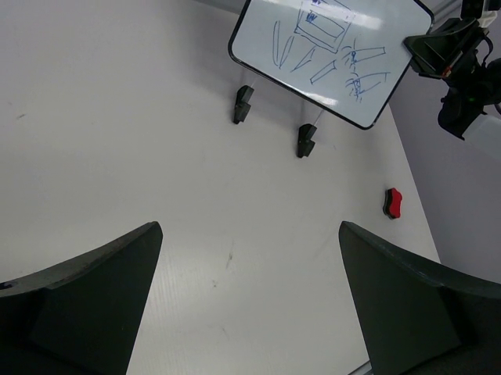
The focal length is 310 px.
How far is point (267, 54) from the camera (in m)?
0.471
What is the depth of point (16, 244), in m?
0.320
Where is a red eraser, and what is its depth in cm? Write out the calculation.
Position in the image: (393, 201)
Opposite edges: (391, 218), (394, 187)
Size in the image = sqrt((394 - 391)^2 + (218 - 187)^2) = 31 px
Real size: about 7.6 cm
Distance from the camera = focal length * real size / size in the image = 310 * 7.6 / 31 = 76.0 cm
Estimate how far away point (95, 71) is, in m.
0.418
